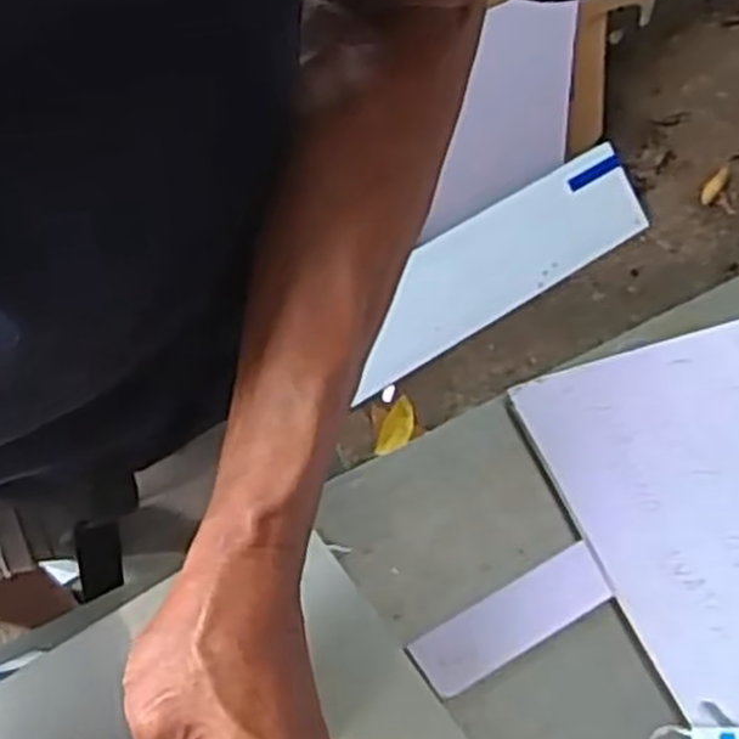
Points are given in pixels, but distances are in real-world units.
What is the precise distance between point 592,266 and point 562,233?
72 millimetres

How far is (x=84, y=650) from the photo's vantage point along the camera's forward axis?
40.1 centimetres

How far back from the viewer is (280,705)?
0.32 m

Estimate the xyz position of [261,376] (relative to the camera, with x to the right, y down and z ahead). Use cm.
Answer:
(-4.2, 0.3, 35.2)

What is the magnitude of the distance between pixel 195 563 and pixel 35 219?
139 millimetres

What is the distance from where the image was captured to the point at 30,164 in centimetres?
25.2

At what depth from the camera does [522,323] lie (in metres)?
1.49

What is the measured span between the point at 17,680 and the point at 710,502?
33.8cm

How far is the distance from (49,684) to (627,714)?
255 millimetres

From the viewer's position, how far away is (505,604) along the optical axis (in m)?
0.45

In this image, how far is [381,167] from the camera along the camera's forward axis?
35.0 cm

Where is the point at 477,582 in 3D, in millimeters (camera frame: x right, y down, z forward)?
(48, 101, 454)

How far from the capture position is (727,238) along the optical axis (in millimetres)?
1619

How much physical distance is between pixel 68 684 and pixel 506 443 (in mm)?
246

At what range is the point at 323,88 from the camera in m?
0.37

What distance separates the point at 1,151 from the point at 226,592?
166 millimetres

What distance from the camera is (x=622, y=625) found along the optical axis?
0.45m

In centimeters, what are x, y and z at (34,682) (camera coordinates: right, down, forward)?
(-14.6, 13.7, 38.8)
